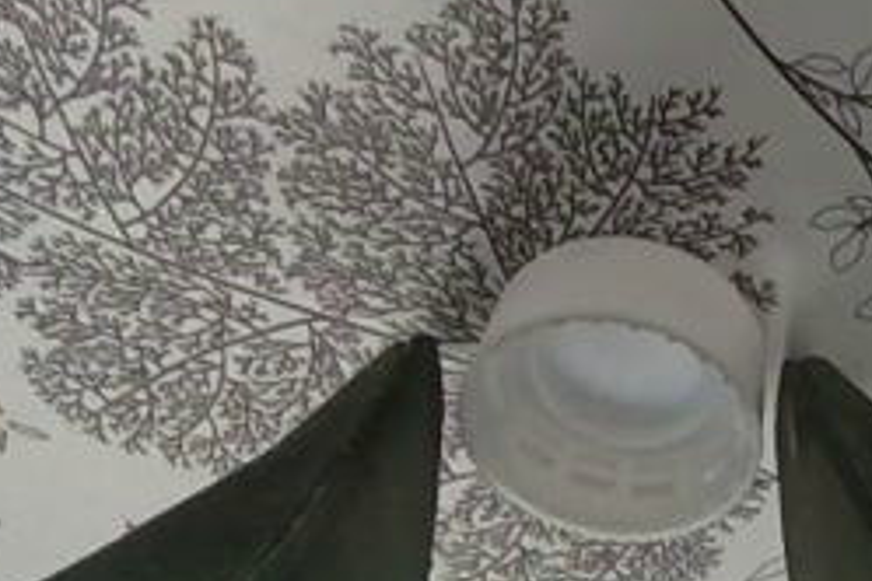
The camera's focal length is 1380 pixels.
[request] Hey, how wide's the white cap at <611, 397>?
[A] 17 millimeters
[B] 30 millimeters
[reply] B
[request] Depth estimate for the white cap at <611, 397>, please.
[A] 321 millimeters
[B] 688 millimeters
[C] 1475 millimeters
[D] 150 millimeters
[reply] D
